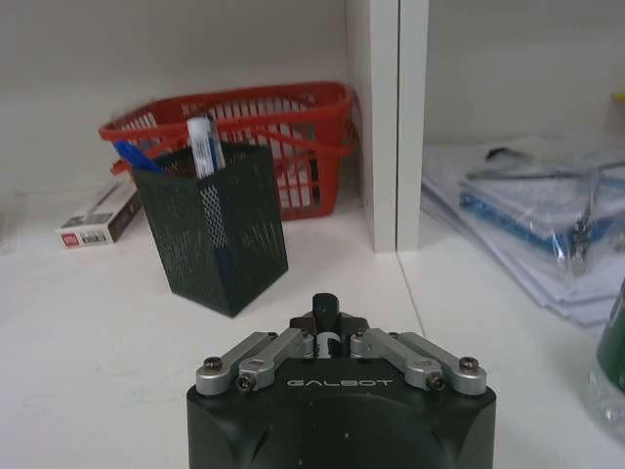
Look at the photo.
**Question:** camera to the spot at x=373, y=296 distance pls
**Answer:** 28.8 cm

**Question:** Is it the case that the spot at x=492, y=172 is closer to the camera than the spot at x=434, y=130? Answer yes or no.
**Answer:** yes

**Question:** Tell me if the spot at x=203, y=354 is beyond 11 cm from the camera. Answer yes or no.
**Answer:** yes

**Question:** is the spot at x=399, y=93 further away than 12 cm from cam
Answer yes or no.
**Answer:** yes

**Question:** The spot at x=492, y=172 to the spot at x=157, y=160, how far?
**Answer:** 29.4 cm

